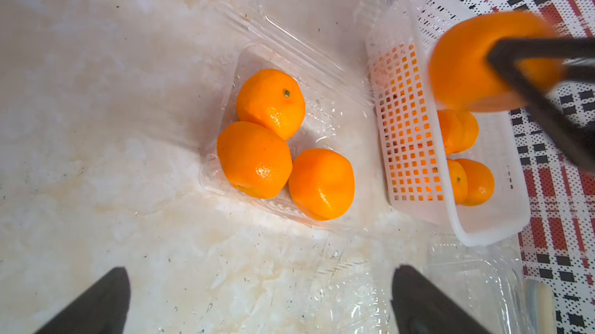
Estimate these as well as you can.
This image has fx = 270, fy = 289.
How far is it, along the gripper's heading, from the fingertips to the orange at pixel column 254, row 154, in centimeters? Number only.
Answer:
13.7
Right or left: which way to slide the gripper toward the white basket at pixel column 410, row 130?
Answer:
right
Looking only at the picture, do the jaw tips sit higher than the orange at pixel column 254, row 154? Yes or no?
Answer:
No.
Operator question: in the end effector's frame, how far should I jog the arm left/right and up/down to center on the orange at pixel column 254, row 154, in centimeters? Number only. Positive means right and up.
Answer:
(-0.4, -3.6)
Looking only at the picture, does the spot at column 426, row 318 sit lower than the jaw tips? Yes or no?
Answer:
Yes.
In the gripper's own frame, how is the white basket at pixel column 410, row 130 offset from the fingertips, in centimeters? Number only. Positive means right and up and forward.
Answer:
(20.4, -8.0, 26.5)
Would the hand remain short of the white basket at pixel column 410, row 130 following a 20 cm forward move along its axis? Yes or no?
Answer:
Yes.
